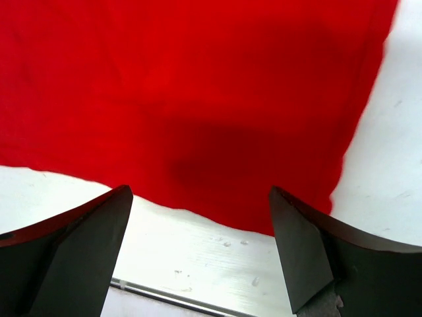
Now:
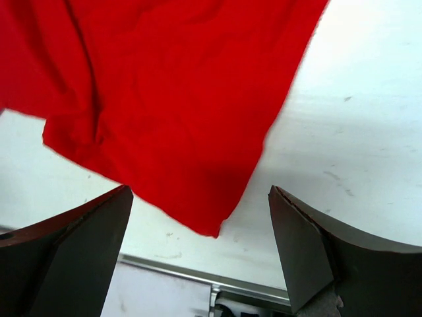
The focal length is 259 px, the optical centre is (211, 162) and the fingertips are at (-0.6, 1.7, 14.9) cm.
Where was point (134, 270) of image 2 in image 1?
[140, 299]
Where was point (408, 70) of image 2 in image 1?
out of view
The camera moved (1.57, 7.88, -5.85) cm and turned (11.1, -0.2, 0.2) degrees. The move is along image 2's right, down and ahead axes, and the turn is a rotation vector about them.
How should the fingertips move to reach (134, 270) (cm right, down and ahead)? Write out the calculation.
In image 1: (140, 299)
Lens distortion: small
Corrected for the turn = (140, 299) rotated by (-11.1, 0.2, -0.2) degrees = (132, 372)
Shift in y = 372 - 270 = 102 px
Pixels from centre = 372 - 162 = 210 px
Depth = (focal length * move down - pixels from centre * move ahead) / shift = (259 * 7.88 - 210 * (-5.85)) / 102 = (2040.92 - (-1228.5)) / 102 = 3269.42 / 102 = 32.1 cm
Right of the camera = (x - centre x) * depth / focal length = (134 - 211) * 32.1 / 259 = -9.5 cm
Down from the camera = (y - centre y) * depth / focal length = (270 - 162) * 32.1 / 259 = 13.4 cm
From the fingertips = (right, down, depth) - fingertips = (-9.5, 13.4, 32.1) - (-0.6, 1.7, 14.9) = (-8.9, 11.7, 17.2) cm
Would the fingertips close on that exact spot? no
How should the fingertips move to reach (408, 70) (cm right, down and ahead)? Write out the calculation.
In image 1: out of view, so can't triangulate
Estimated depth: about 19.1 cm
Right of the camera: about 14.8 cm
Down from the camera: about -6.9 cm
From the fingertips = (right, down, depth) - fingertips = (14.8, -6.9, 19.1) - (-0.6, 1.7, 14.9) = (15.4, -8.6, 4.2) cm
Would the fingertips close on that exact spot? no
